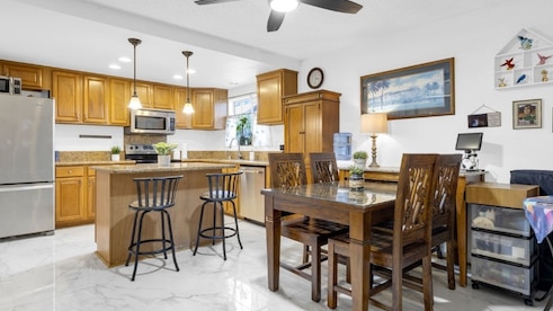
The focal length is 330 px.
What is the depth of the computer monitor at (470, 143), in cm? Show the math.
Edges: (455, 142), (482, 142)
True size ~ 24.5 cm
Size in the image = 482 - 455 = 27 px
Distance = focal length * true size / size in the image = 330 * 24.5 / 27 = 299.4 cm
